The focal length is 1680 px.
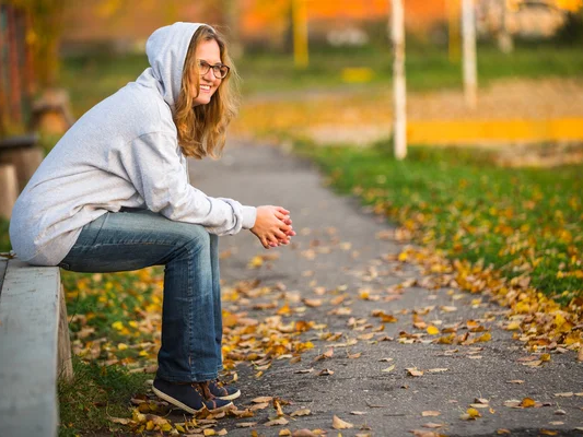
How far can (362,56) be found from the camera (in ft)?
205

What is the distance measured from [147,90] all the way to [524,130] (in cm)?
2059

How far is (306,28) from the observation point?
226 ft

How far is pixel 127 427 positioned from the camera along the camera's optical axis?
754cm

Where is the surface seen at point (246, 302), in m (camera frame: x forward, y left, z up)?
(12.02, 0.32, -0.60)

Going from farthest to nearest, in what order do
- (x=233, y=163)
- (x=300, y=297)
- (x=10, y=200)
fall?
(x=233, y=163)
(x=10, y=200)
(x=300, y=297)

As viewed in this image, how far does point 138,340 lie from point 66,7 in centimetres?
2996

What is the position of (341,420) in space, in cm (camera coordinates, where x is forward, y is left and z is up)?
(722, -22, -87)

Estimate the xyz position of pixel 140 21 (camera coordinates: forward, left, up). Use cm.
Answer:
(7277, 652, 853)

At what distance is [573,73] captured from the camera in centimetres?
4452

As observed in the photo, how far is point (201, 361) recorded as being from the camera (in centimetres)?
763

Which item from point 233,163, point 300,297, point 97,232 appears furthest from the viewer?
point 233,163

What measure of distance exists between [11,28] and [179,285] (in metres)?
20.2

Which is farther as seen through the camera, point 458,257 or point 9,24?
point 9,24

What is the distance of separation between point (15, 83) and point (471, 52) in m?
15.0

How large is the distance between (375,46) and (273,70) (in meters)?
10.7

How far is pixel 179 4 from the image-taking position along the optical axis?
53.1m

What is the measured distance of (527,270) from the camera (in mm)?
11233

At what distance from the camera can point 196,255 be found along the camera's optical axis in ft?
24.6

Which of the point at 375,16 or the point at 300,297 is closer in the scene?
the point at 300,297

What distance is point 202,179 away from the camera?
69.6ft

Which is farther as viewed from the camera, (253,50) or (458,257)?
(253,50)

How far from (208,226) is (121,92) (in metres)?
0.72
